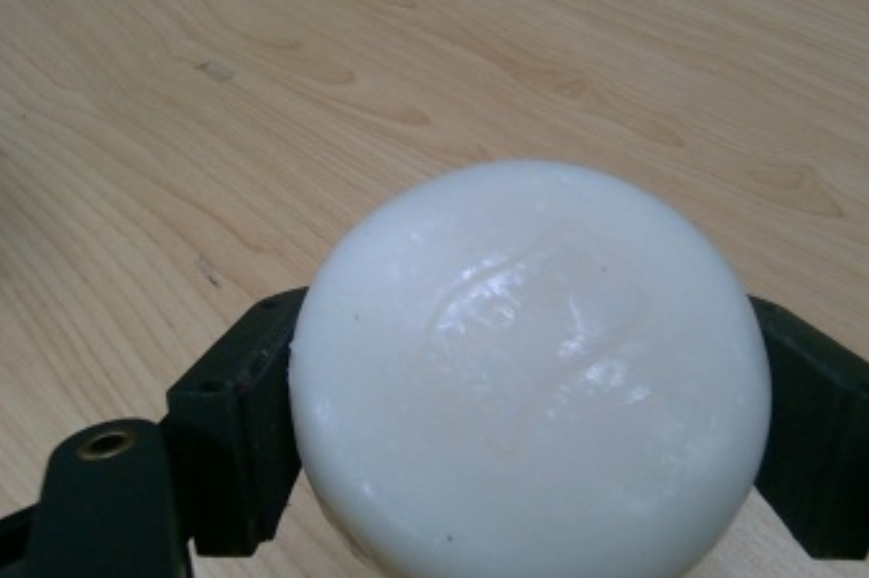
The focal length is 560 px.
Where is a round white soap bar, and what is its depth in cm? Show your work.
Position in the image: (530, 374)
Endpoints: (292, 384), (768, 384)
Size in pixels = 768 - 292 = 476 px
Actual size ~ 6.4 cm
Distance from the camera = focal length * actual size / size in pixels = 560 * 6.4 / 476 = 7.5 cm
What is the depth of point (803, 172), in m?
0.226
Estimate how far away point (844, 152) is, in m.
0.231
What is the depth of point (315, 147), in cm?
24.7
